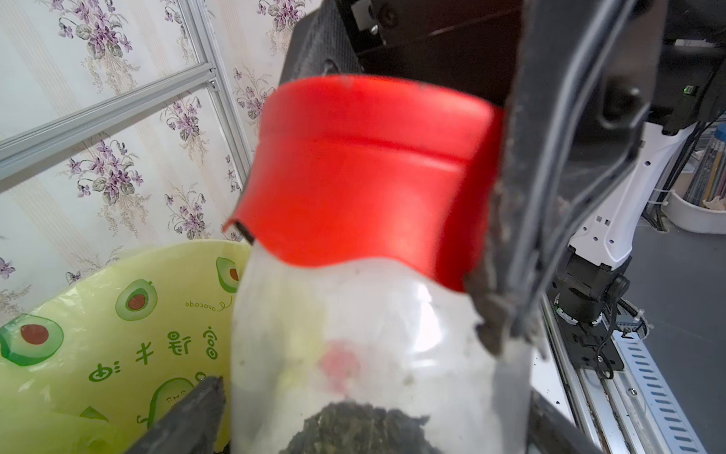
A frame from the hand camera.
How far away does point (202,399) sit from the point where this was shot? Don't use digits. Eight centimetres.
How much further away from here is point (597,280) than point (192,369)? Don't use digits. Nine centimetres.
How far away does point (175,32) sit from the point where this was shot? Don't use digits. Sixty-four centimetres.
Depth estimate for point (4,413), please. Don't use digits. Twenty-four centimetres.
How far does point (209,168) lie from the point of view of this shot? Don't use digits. Seventy-six centimetres.
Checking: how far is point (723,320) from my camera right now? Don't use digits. Fifty-one centimetres.
